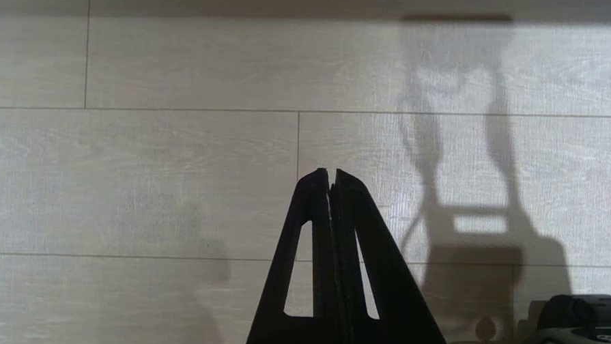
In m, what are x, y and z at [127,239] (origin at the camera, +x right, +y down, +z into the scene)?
(-0.237, 0.089, 0.577)

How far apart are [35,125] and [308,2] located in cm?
40.3

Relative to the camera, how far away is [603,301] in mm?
491

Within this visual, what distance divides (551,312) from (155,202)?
0.52 metres

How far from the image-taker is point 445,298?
1.887 feet

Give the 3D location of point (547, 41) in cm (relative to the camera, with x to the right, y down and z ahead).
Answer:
(31.8, -17.1, 60.4)

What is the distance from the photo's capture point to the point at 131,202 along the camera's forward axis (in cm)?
58.1

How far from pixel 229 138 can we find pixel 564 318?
17.99 inches

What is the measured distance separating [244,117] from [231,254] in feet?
0.60

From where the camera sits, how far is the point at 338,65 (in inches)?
23.62

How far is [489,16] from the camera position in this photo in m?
0.61

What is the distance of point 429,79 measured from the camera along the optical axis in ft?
1.97

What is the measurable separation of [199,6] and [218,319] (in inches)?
16.46

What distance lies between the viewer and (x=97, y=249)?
1.888 ft

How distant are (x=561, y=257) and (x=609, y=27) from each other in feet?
1.01

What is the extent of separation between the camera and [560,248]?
58.1 centimetres

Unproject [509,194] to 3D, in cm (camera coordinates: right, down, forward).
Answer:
(26.7, 3.0, 58.7)

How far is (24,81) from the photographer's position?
0.59 m
